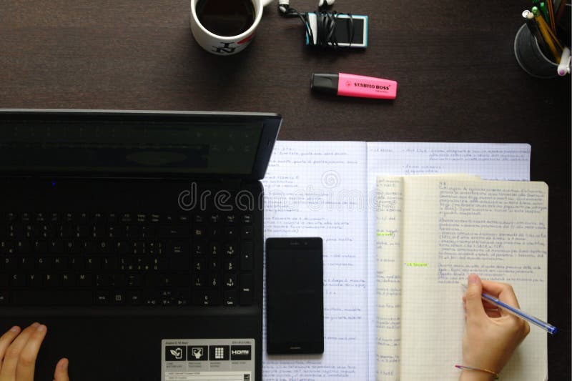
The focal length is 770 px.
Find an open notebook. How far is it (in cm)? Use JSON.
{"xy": [350, 231], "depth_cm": 96.3}
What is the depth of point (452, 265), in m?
0.952
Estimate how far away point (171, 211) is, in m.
0.905
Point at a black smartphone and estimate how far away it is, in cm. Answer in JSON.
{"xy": [294, 295], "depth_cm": 94.0}
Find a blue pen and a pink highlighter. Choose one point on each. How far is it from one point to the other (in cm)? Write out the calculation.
Blue pen: pixel (518, 312), depth ≈ 91.6 cm
Pink highlighter: pixel (354, 86), depth ≈ 95.6 cm
Offset across the image ≈ 33.3 cm
Depth offset = 95.6 − 91.6 = 4.0 cm
Distance = √(offset across the image² + depth offset²) = √(33.3² + 4.0²) = 33.5 cm
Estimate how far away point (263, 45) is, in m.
0.956
